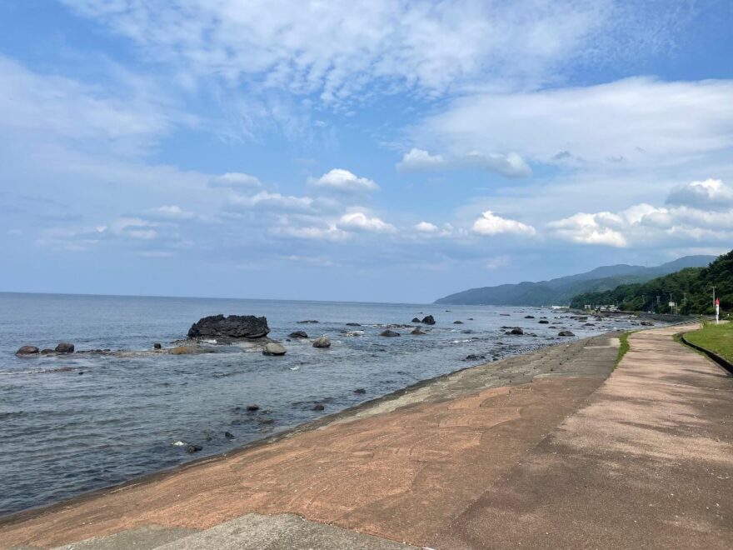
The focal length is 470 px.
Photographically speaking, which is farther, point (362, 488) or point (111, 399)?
point (111, 399)

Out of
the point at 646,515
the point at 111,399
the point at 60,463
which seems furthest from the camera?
the point at 111,399

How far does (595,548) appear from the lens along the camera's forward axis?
16.1 ft

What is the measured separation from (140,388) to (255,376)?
6876 mm

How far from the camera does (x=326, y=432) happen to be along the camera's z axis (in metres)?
14.2

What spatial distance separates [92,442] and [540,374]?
17622 mm

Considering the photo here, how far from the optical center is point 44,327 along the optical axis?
68.9m

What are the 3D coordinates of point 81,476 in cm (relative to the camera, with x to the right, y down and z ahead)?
(-776, 547, 1282)

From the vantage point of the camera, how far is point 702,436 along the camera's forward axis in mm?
9117

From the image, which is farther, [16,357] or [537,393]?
[16,357]

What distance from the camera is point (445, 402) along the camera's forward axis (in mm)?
16438

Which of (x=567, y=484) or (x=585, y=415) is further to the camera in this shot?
(x=585, y=415)

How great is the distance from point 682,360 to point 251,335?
4441 cm

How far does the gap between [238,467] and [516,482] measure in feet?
20.2

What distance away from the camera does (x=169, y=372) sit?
101ft

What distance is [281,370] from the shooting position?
106 feet

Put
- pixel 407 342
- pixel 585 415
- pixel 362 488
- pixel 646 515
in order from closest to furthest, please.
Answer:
pixel 646 515 → pixel 362 488 → pixel 585 415 → pixel 407 342

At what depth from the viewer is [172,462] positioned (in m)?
13.8

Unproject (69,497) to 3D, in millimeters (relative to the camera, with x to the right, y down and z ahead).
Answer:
(-7203, 5405, 11430)

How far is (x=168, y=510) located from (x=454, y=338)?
192 ft

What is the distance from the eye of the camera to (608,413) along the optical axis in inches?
433

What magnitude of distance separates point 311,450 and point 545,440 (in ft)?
16.5

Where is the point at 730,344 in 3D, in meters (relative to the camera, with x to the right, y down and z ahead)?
(19.31, 3.69, 25.03)
